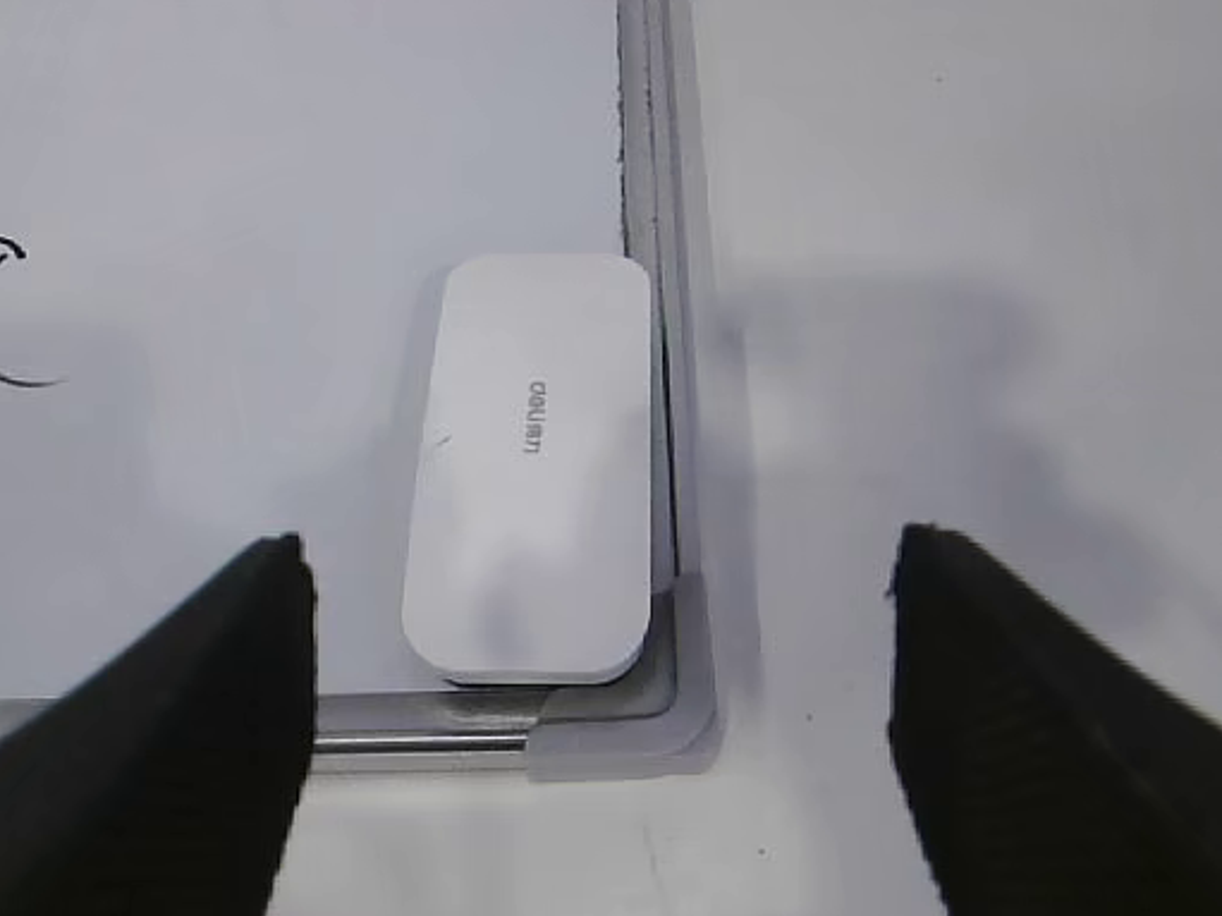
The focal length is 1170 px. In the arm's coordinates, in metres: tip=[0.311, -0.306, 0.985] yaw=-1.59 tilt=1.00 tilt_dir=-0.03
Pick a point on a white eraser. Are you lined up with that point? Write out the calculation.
White eraser: at (536, 472)
Where the gripper would land if it went straight down: (572, 900)
Error right in the image ≈ -0.009 m
Error up in the image ≈ 0.097 m
Image right, in the arm's axes = (cos(yaw), sin(yaw)) = (cos(-1.59), sin(-1.59)) = (-0.019, -1.000)
Image up, in the arm's axes = (-sin(yaw), cos(yaw)) = (1.000, -0.019)
Move = error right * image right + error up * image up = -0.009 * (-0.019, -1.000) + 0.097 * (1.000, -0.019) = (0.097, 0.007) m
Target = tip + move = (0.311, -0.306) + (0.097, 0.007) = (0.408, -0.299) m
Distance to move = sqrt(0.097^2 + 0.007^2) = 0.097 m
Lined up (within 0.02 m)? 0.097 >= 0.02, so no
